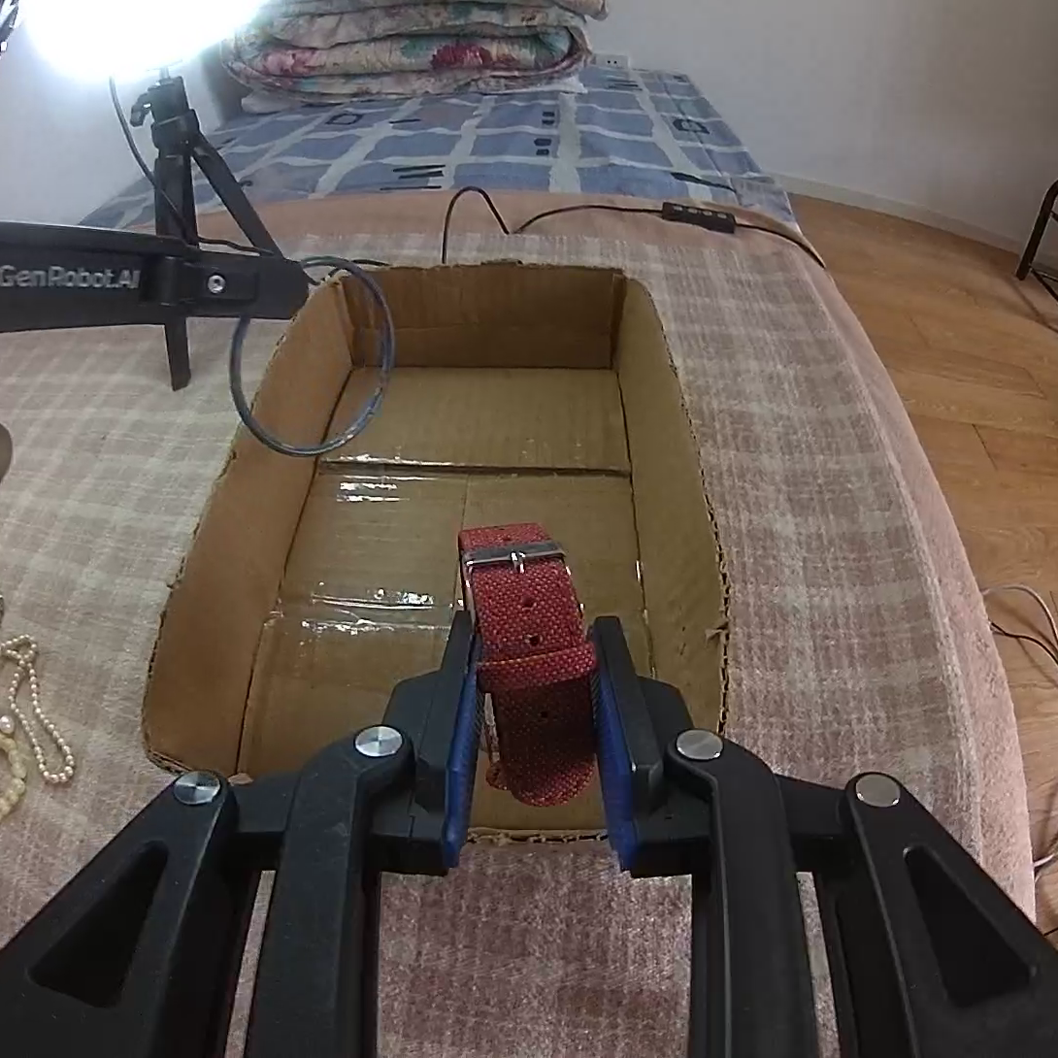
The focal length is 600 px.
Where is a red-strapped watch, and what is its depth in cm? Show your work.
Pixel: (535, 652)
Opposite edges: (478, 671), (595, 656)
Size in the image = sqrt((595 - 478)**2 + (671 - 656)**2) = 118 px
Actual size ~ 2.0 cm
Distance from the camera = focal length * actual size / size in the image = 600 * 2.0 / 118 = 10.2 cm
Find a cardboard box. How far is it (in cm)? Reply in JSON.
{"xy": [535, 398], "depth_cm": 31.5}
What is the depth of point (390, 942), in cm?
15.0
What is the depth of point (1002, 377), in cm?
91.9
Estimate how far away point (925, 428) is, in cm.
80.7
